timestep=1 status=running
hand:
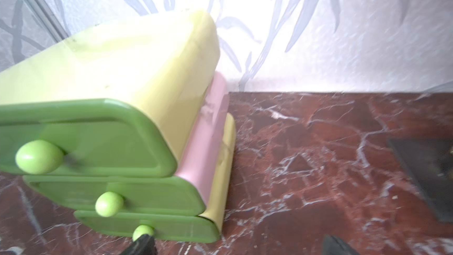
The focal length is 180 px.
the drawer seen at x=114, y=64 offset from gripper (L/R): Left 4.4 inches.
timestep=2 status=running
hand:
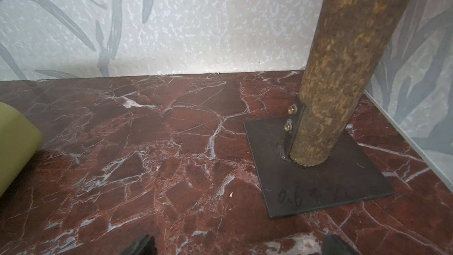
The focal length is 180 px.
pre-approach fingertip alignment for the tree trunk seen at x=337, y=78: Right 3.0 inches; up 2.7 inches.
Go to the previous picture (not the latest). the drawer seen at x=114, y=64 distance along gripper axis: 4.2 inches.
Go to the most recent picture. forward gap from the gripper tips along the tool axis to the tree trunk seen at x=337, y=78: 3.3 inches.
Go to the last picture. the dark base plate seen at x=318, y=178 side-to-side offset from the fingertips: Right 3.7 inches.
